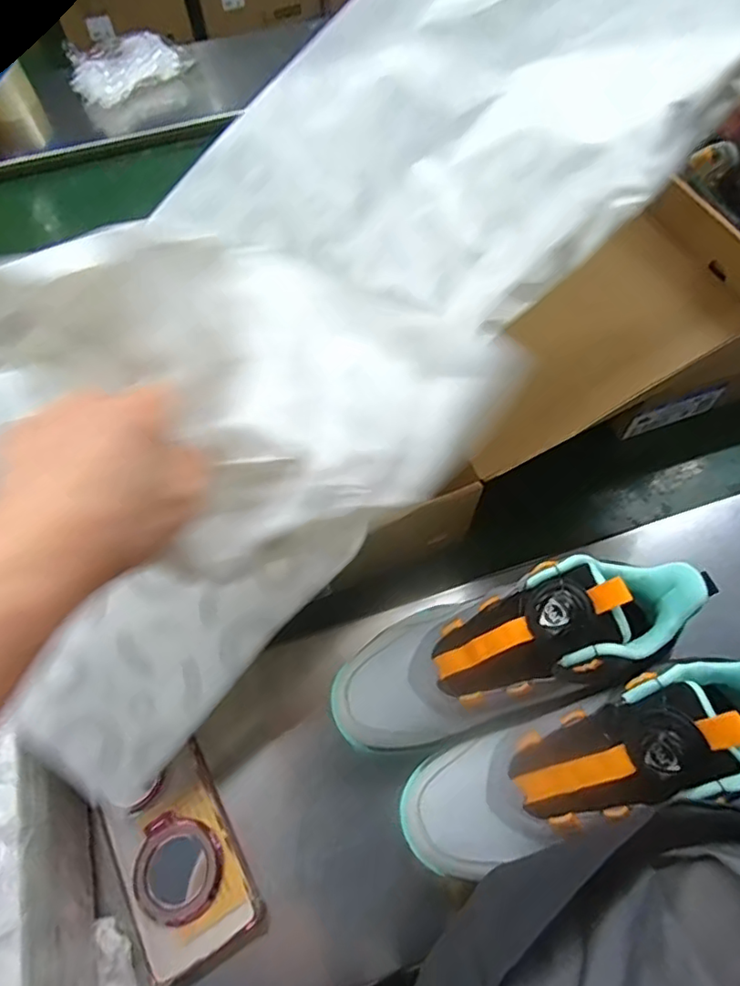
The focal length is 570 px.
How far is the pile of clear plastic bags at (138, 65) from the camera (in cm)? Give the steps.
Opposite edges: (70, 80), (195, 59)
Real span ≈ 19.7 cm
Span in pixels = √((195 - 70)² + (80 - 59)²) = 127 px
Depth = focal length × real span / span in pixels = 570 × 19.7 / 127 = 88.4 cm
